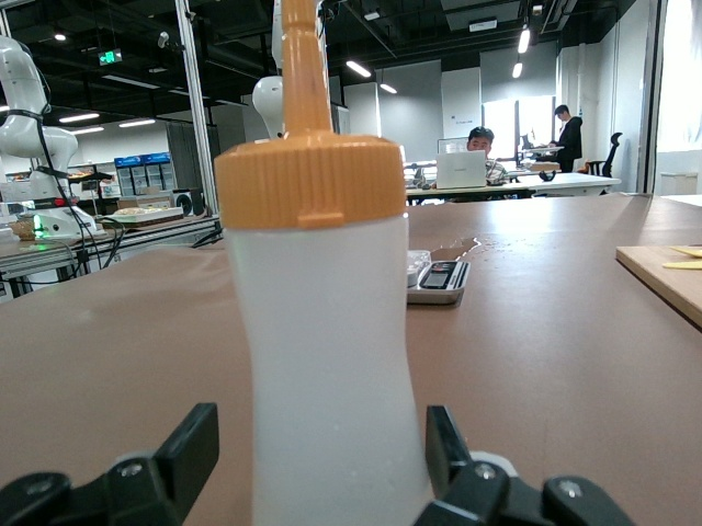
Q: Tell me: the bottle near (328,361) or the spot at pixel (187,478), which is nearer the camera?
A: The bottle near (328,361).
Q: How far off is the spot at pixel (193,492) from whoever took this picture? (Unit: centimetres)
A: Around 12.8 cm.
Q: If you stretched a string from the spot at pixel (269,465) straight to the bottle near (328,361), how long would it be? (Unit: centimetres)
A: Around 3.3 cm.
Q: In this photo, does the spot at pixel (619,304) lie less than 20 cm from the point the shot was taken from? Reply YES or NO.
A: NO.
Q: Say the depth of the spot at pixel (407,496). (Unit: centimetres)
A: Around 11.3 cm.
